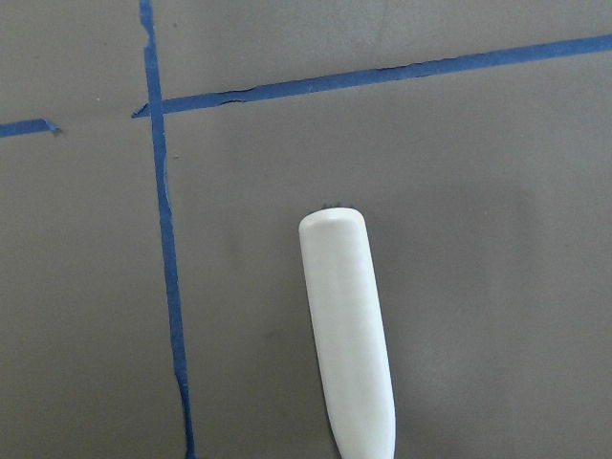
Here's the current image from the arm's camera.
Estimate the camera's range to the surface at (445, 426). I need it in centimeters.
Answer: About 30.2 cm.
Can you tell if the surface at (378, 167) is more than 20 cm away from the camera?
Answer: yep
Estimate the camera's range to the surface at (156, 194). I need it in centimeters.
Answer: Estimated at 32.6 cm.
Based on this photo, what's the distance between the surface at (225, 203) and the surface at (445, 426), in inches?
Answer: They're about 8.6 in apart.
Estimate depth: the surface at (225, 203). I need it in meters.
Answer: Roughly 0.320 m from the viewpoint.
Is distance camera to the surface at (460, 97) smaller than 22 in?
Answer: yep
